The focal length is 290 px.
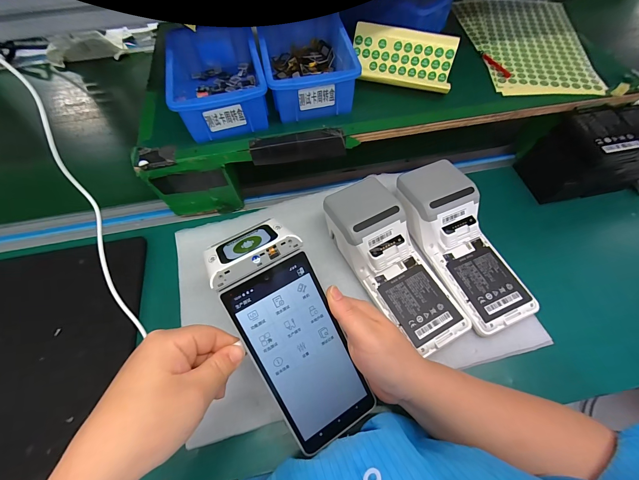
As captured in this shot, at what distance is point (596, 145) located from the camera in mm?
321

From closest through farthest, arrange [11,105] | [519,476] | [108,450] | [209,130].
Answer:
[108,450] → [519,476] → [209,130] → [11,105]

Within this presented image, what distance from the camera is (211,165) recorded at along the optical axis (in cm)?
32.0

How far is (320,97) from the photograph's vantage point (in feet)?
1.018

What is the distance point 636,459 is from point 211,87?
1.694 ft

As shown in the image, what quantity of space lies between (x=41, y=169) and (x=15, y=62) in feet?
0.771

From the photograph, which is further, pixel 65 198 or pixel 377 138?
pixel 65 198

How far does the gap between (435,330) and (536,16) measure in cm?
48.8

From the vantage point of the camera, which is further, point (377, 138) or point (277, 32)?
point (277, 32)

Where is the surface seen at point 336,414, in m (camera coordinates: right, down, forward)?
(0.016, 0.159, 0.262)

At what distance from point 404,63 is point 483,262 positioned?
0.259 meters

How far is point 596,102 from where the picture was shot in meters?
0.343

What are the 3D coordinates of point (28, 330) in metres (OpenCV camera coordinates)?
(-0.320, 0.099, 0.315)

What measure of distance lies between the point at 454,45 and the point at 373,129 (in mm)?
135

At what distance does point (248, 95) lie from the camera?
0.933ft

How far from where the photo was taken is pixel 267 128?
1.071ft

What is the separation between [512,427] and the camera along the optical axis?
8.86 inches

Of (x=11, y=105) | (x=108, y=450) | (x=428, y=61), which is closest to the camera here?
(x=108, y=450)

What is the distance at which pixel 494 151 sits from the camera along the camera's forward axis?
0.460 metres

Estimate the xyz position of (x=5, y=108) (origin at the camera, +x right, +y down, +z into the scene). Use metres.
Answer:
(-0.676, -0.283, 0.618)

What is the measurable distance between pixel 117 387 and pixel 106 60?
708mm

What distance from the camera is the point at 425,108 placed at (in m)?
0.350

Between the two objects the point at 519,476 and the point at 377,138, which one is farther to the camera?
the point at 377,138
